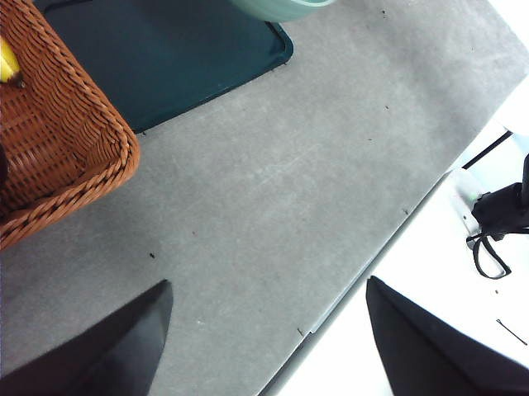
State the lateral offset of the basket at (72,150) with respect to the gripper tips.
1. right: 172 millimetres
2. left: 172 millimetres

2.

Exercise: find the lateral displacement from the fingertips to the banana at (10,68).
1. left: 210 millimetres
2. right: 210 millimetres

1.

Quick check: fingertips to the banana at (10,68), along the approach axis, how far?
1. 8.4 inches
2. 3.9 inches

1.

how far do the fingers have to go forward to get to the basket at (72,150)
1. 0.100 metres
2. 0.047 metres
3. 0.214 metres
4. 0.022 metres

3.

